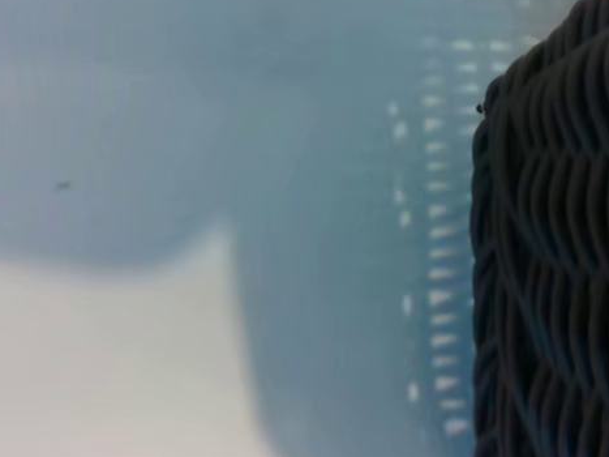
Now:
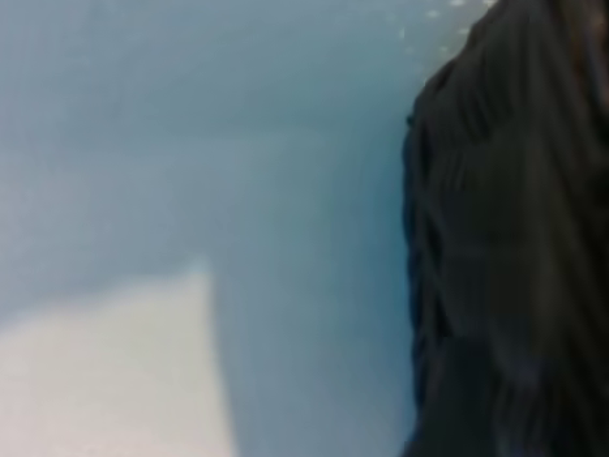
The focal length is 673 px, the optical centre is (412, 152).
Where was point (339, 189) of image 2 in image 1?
[423, 206]
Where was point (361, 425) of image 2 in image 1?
[430, 414]
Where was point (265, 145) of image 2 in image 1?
[364, 163]
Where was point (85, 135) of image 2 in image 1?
[228, 145]
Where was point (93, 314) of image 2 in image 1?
[222, 291]
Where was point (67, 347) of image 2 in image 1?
[200, 317]
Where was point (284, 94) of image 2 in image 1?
[383, 122]
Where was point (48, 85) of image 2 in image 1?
[204, 105]
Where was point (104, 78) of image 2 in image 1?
[245, 102]
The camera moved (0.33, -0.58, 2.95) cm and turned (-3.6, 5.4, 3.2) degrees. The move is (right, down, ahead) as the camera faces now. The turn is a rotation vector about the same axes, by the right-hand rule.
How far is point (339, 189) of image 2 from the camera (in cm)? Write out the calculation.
Match in image 1: (423, 206)
Lens distortion: small
Without the rotation = (423, 206) rotated by (3.6, -5.4, -3.2) degrees = (361, 165)
Shift in y = 165 - 189 = -24 px
Pixels from centre = 165 - 152 = 13 px
Depth = (focal length × move down - pixels from centre × move ahead) / shift = (673 × (-0.58) - 13 × 2.95) / (-24) = (-390.34 - 38.35) / (-24) = -428.69 / (-24) = 17.9 cm
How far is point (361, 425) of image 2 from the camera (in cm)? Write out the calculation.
Match in image 1: (430, 414)
Lens distortion: small
Without the rotation = (430, 414) rotated by (3.6, -5.4, -3.2) degrees = (380, 367)
Shift in y = 367 - 425 = -58 px
Pixels from centre = 367 - 152 = 215 px
Depth = (focal length × move down - pixels from centre × move ahead) / shift = (673 × (-0.58) - 215 × 2.95) / (-58) = (-390.34 - 634.25) / (-58) = -1024.59 / (-58) = 17.7 cm
